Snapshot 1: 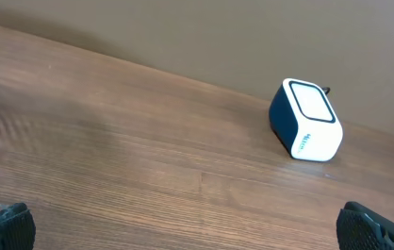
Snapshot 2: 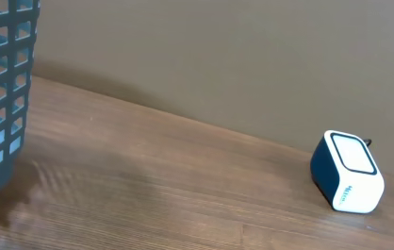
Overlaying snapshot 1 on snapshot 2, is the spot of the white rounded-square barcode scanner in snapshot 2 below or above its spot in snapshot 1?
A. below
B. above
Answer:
A. below
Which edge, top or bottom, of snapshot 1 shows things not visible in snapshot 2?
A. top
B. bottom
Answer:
B. bottom
